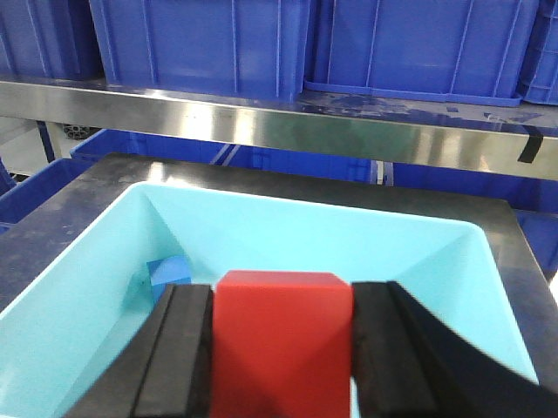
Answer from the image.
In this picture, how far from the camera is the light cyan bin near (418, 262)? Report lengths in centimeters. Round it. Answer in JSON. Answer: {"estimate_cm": 40}
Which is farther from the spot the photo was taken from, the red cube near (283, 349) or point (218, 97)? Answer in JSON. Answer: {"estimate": "point (218, 97)"}
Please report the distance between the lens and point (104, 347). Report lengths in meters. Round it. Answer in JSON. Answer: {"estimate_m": 0.37}
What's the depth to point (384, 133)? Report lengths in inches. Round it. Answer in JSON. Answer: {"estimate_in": 23}
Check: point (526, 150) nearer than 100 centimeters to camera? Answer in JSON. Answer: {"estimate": true}
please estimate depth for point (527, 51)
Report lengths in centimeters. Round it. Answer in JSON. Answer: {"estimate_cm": 69}
